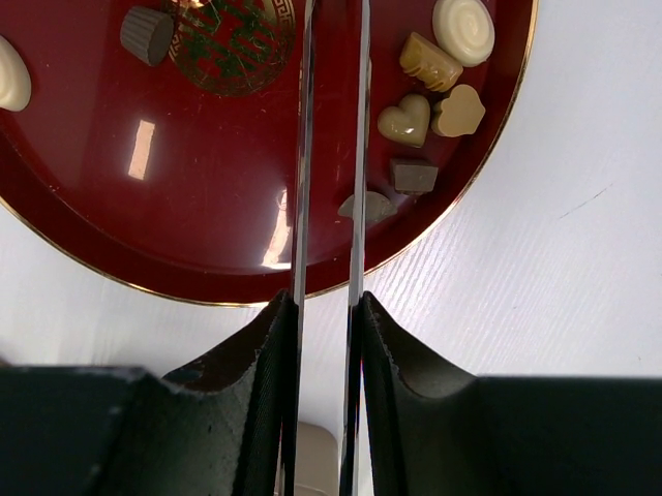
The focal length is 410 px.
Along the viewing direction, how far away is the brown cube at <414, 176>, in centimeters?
21.5
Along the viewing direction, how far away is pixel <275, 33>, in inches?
8.3
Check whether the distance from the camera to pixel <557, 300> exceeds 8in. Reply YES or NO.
YES
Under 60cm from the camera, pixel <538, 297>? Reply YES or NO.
YES
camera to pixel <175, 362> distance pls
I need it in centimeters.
27.3
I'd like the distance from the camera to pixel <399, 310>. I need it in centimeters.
26.4
